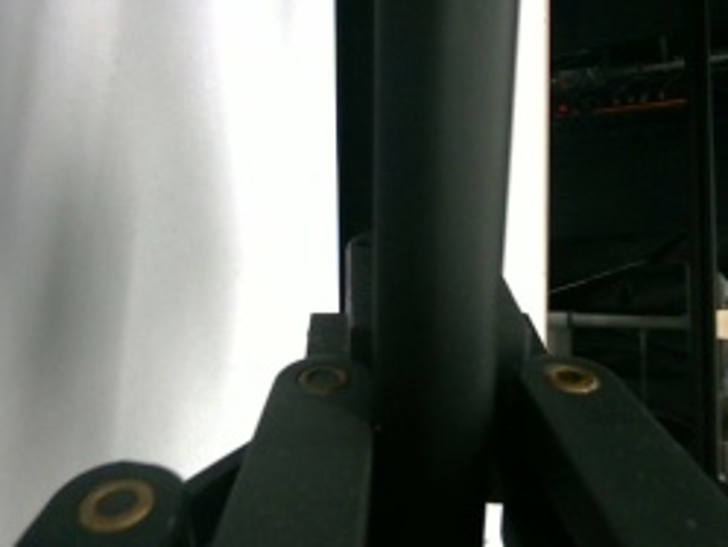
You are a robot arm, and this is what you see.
what depth is the point at (539, 54) at
Give it in inches. Reply in plain English.
In this image, the depth of the point at (539, 54) is roughly 18.5 in.
what depth is the point at (612, 54) at
Give it in inches. Reply in plain English.
In this image, the depth of the point at (612, 54) is roughly 71.6 in.
what depth is the phone at pixel (442, 156) at
Give it in inches. Reply in plain English.
In this image, the depth of the phone at pixel (442, 156) is roughly 2.3 in.
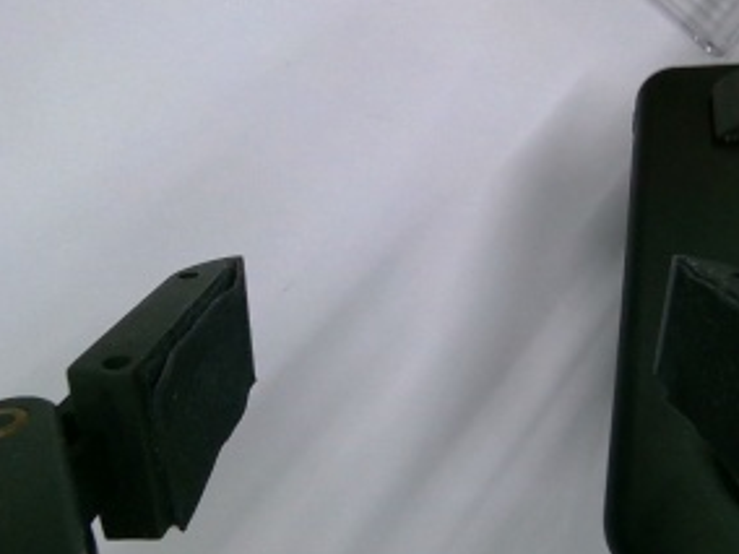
what depth is the point at (131, 48) at
Give it in inches. Reply in plain English.
In this image, the depth of the point at (131, 48) is roughly 8.5 in.
what depth is the point at (576, 425) at
Give it in inches. Reply in plain English.
In this image, the depth of the point at (576, 425) is roughly 8.0 in.
what depth is the point at (308, 102) at
Give it in inches. Reply in plain English.
In this image, the depth of the point at (308, 102) is roughly 8.8 in.
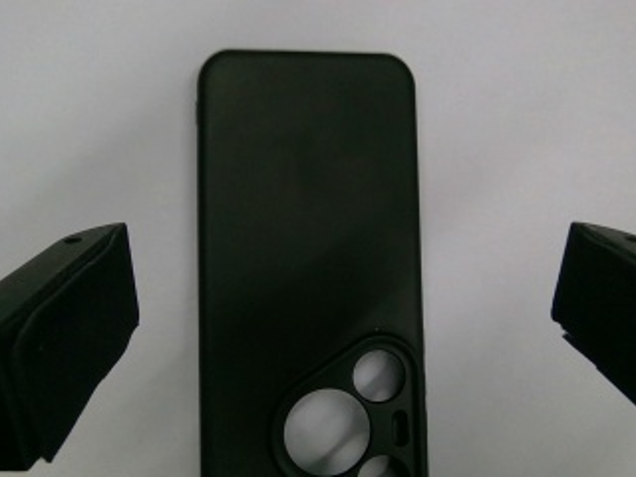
what depth is the black phone case at pixel (311, 259) at
Give it in inches. Reply in plain English.
In this image, the depth of the black phone case at pixel (311, 259) is roughly 5.9 in.
what depth is the point at (138, 88) at
Give it in inches. Reply in plain English.
In this image, the depth of the point at (138, 88) is roughly 6.1 in.
what depth is the point at (213, 144) at
Give it in inches. Reply in plain English.
In this image, the depth of the point at (213, 144) is roughly 5.8 in.
